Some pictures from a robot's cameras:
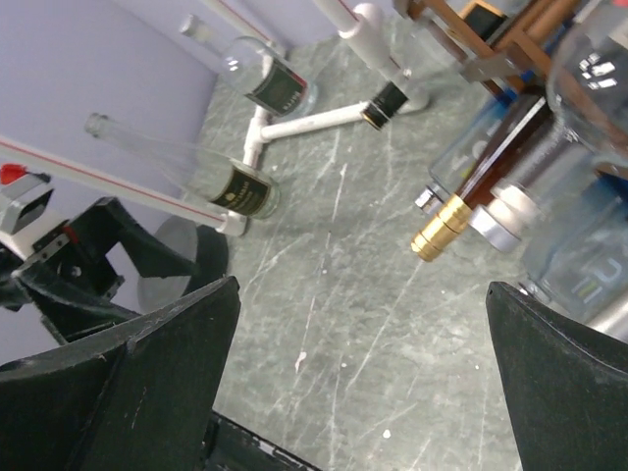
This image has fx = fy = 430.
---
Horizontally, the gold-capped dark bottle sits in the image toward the right.
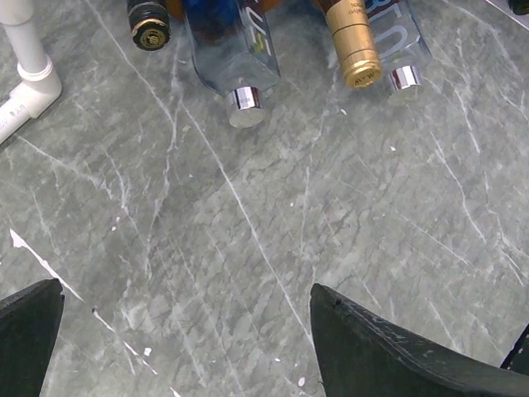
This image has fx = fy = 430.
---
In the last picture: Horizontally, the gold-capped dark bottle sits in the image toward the left.
